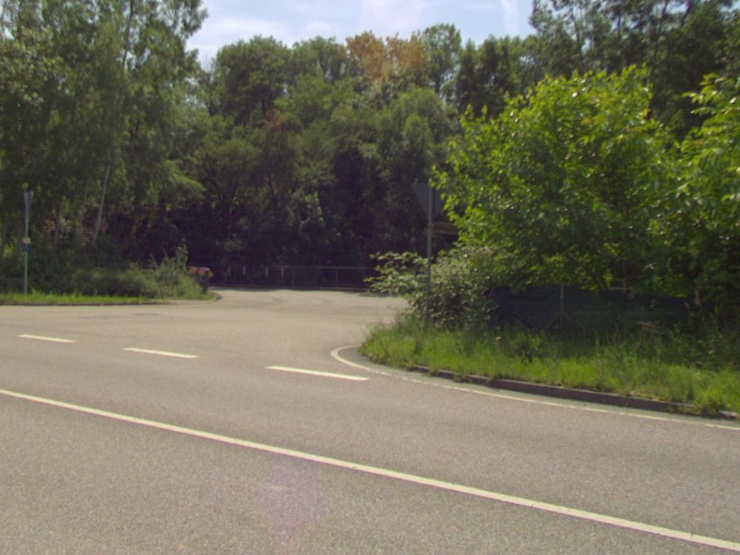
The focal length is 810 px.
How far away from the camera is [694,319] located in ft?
37.8

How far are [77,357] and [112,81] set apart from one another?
68.1 ft

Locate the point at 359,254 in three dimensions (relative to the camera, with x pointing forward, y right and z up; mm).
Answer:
(43447, -696, 1213)

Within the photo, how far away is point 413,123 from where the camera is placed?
41354 mm

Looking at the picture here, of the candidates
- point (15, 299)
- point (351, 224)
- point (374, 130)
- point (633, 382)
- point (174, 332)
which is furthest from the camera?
point (351, 224)

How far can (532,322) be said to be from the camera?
44.1 ft

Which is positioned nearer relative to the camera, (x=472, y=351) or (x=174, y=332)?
(x=472, y=351)

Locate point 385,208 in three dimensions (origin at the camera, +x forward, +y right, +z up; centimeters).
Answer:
(4360, 67, 357)

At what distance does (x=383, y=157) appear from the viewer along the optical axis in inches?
1639

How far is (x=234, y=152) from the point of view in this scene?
43303mm

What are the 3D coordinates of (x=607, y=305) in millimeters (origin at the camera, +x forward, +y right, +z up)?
(12519, 3379, -373)

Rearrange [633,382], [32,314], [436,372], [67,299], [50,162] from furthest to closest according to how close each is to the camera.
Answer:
[50,162]
[67,299]
[32,314]
[436,372]
[633,382]

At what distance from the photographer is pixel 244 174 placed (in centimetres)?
4267

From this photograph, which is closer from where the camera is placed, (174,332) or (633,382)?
(633,382)

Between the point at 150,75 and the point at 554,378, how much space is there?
27941 mm

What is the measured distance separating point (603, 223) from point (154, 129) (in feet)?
93.2

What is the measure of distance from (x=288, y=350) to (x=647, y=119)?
6.46 m

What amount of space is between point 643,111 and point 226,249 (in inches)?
1309

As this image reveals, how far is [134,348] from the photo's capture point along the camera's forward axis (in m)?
12.9

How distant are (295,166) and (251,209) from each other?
12.4ft

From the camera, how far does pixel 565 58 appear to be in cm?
5459

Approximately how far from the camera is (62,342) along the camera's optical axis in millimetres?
13551

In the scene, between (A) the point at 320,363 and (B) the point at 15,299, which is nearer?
(A) the point at 320,363
